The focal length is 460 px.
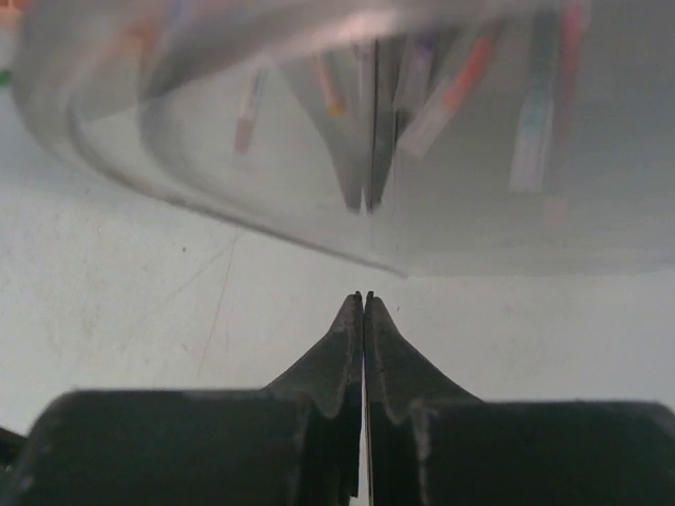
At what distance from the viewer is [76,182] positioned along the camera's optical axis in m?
0.419

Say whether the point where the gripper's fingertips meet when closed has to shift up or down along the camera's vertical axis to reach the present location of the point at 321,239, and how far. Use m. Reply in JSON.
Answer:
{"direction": "up", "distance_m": 0.027}

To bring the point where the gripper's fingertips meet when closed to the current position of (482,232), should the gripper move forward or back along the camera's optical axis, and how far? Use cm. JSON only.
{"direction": "forward", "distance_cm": 16.9}

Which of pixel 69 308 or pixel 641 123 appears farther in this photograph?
pixel 69 308

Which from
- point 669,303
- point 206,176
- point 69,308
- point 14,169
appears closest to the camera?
point 669,303

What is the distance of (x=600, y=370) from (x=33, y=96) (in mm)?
524

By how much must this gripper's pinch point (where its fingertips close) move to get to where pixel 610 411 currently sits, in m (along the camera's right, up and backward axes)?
(0.011, 0.005, 0.118)

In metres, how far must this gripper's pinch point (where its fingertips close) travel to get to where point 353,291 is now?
0.195

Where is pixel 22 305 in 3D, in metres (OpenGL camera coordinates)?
(-0.280, -0.047, -0.421)

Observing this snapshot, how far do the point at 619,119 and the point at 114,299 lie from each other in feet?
1.362

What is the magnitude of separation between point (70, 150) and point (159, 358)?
0.679 feet

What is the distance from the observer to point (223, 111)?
0.381 m

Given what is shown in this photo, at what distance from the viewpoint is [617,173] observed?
0.296m

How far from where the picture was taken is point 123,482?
0.031 m

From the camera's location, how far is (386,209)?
0.337 metres

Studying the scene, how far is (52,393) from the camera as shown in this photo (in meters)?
0.404

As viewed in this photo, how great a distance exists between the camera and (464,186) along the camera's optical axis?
1.044 feet

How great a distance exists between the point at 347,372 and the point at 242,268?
29.4cm

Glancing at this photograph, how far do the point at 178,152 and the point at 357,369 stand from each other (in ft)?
1.135

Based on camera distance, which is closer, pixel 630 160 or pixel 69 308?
pixel 630 160

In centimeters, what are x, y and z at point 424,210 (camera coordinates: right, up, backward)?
(6.3, 3.1, -32.6)

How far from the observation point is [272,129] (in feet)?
1.209

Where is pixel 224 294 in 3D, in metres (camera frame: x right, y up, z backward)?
(-0.090, -0.033, -0.371)

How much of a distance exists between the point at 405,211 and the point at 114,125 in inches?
10.60

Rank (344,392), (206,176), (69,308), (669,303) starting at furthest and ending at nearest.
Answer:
(69,308) > (206,176) > (669,303) > (344,392)

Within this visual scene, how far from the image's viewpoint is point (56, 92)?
42.1 centimetres
